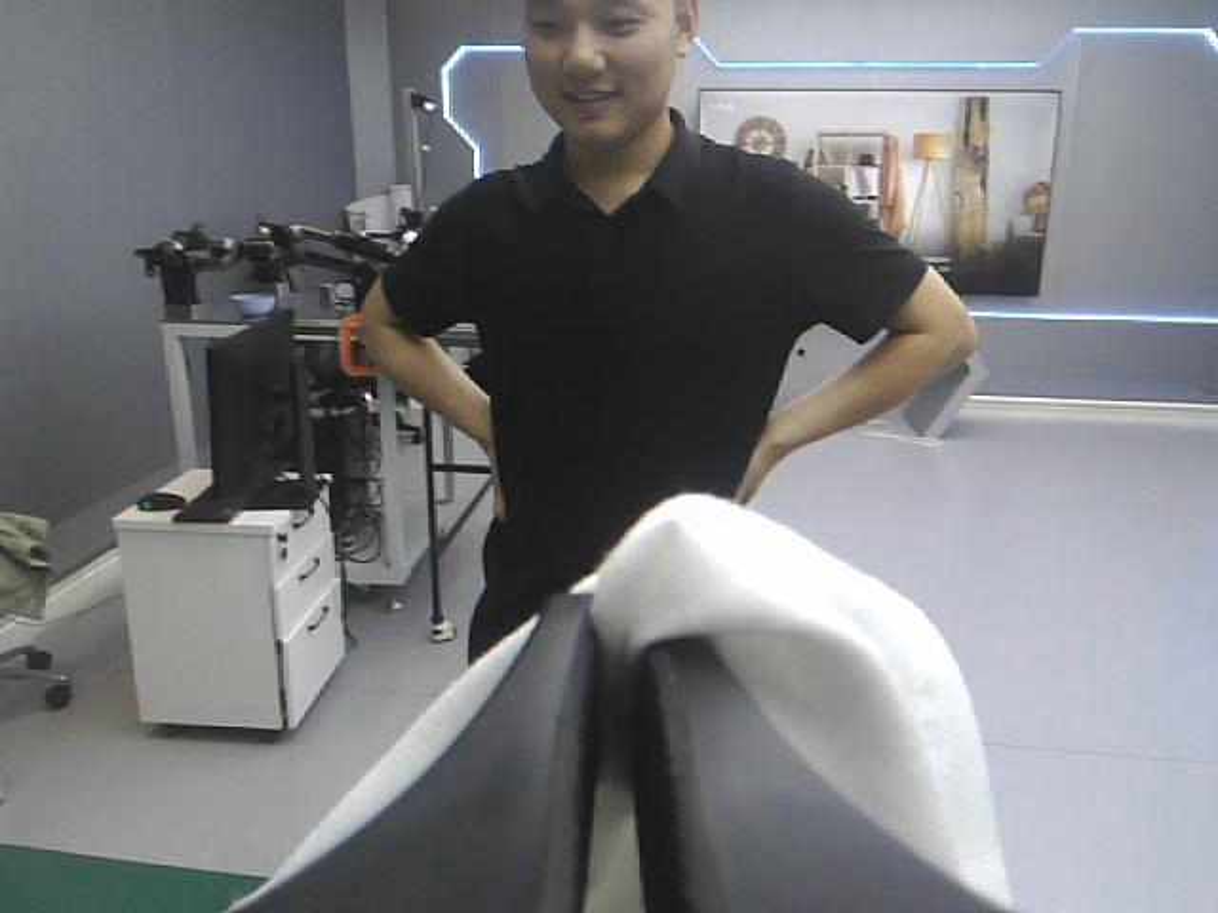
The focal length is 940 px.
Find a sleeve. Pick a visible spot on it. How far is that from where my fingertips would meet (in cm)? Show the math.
Where the fingertips would meet: pixel (617, 659), depth ≈ 12.2 cm
Sleeve: pixel (857, 274), depth ≈ 101.9 cm
Ahead = object depth - fingertip depth = 101.9 - 12.2 = 89.7 cm
Right of the fingertips ≈ 27.0 cm
Down from the fingertips ≈ -18.1 cm
Total distance = sqrt(ahead^2 + right^2 + down^2) = sqrt(89.7^2 + 27.0^2 + (-18.1)^2) = 95.4 cm
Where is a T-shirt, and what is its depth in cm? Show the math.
Location: (640, 328)
Edges: (492, 398), (852, 204)
Span in pixels = sqrt((852 - 492)^2 + (398 - 204)^2) = 409 px
Real span ≈ 46.4 cm
Depth = focal length * real span / span in pixels = 940 * 46.4 / 409 = 106.6 cm
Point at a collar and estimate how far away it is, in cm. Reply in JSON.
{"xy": [543, 179], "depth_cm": 102.9}
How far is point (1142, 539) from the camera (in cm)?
380.7
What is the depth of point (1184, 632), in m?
3.034
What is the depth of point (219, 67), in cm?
425.4
